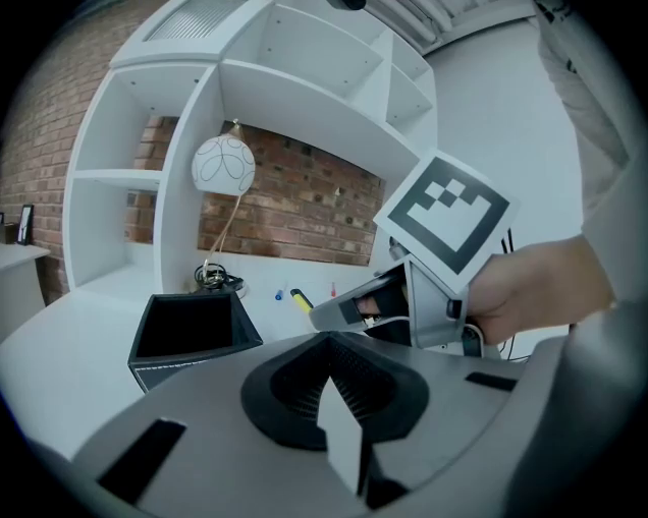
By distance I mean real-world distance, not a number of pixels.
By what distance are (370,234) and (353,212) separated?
15.8cm

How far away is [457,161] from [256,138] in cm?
61.4

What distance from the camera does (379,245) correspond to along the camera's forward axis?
2.213 ft

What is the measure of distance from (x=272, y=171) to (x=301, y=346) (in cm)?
59.0

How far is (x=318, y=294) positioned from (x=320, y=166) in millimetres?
499

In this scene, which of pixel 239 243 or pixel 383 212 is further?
pixel 239 243

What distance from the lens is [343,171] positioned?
2.018ft

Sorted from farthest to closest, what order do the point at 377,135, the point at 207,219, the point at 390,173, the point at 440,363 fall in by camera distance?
the point at 390,173 > the point at 207,219 > the point at 377,135 > the point at 440,363

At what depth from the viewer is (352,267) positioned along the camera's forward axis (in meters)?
0.667

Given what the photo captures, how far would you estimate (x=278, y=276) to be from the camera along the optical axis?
0.527 metres

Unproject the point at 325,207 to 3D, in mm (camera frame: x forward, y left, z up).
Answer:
(623, -6, 218)

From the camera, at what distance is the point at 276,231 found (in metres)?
0.564

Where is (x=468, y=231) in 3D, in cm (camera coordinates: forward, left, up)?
(7.3, -8.9, 1.7)

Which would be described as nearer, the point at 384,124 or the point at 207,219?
the point at 384,124

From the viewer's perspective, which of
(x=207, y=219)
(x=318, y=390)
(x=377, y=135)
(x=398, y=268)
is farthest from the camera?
(x=207, y=219)

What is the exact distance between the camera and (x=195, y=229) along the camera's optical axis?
1.154 feet

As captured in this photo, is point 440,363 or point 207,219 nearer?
point 440,363

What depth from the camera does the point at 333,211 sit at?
644mm

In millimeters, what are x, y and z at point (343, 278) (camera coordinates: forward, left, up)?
(656, -86, -84)

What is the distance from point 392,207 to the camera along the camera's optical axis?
0.333 ft

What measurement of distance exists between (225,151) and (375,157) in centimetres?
47.1

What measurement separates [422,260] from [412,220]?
1.10 inches

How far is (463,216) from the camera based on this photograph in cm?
7.6
